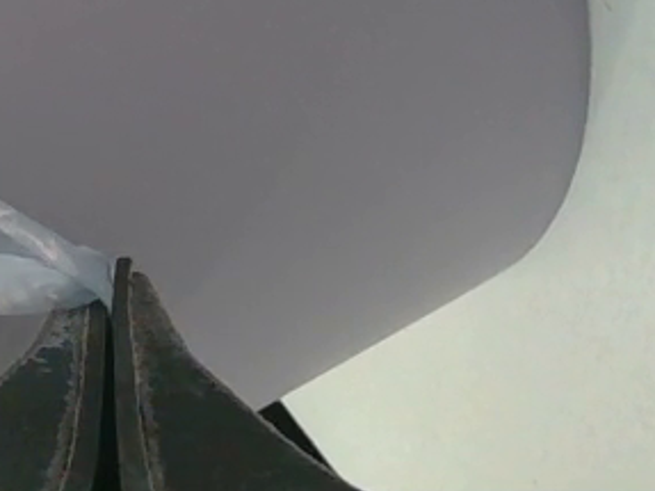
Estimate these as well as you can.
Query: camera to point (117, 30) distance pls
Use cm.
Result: 16.6 centimetres
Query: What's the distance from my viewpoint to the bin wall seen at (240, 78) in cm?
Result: 17.9 centimetres
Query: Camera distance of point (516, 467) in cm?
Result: 32.6 centimetres
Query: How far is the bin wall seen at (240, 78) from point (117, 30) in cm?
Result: 2.5 centimetres
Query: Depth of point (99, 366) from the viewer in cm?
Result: 10.4 centimetres
